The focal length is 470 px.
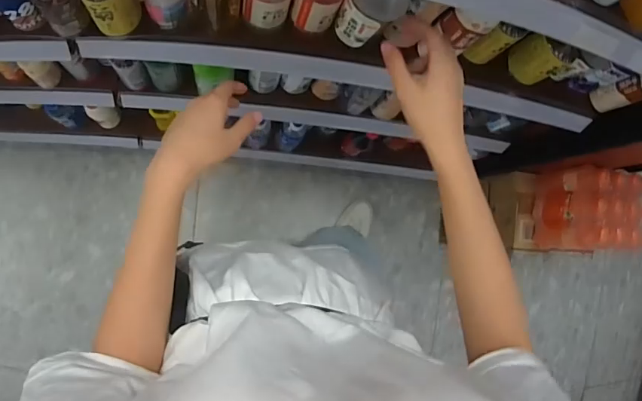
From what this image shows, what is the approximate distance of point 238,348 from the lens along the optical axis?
28.5 centimetres

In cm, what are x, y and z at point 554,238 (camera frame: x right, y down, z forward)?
(59.2, 9.0, 105.5)

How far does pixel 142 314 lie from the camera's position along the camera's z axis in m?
0.385

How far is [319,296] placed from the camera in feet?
1.461

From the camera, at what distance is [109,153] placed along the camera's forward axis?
130.7cm

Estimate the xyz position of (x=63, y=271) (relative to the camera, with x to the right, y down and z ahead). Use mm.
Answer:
(-798, 226, 1280)

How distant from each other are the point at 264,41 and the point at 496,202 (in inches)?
30.64

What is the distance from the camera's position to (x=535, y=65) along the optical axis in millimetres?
645

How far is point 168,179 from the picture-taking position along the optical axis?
1.290 ft

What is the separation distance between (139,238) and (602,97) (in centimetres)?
81.0

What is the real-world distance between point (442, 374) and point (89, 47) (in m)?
0.637

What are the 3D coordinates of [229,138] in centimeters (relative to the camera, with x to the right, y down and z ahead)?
(-8.8, -6.1, 44.3)

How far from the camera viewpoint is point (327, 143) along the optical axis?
127.8 cm

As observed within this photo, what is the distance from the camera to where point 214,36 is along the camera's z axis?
62.3cm

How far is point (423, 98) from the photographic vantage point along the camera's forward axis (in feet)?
1.397

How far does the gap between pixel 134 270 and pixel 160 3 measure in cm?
33.2

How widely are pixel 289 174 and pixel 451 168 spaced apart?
1.037 metres
